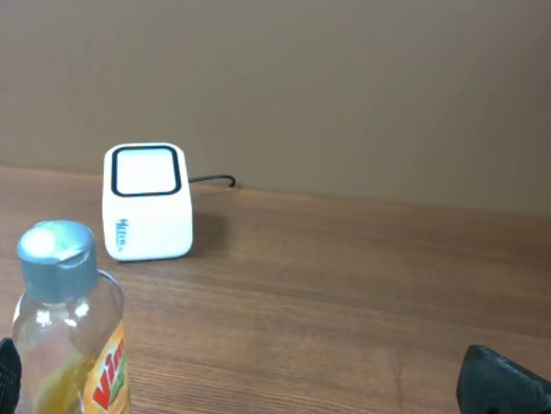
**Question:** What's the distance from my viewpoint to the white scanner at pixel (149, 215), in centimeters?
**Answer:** 45.3 centimeters

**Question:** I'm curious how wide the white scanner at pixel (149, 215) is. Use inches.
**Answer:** 3.5 inches

